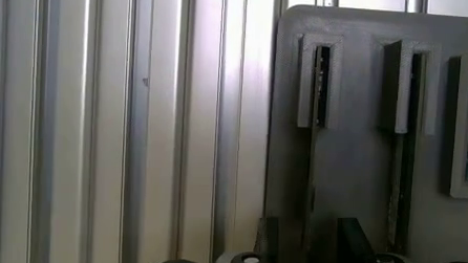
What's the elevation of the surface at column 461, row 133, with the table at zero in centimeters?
2.0

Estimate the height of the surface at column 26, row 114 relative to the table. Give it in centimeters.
0.0

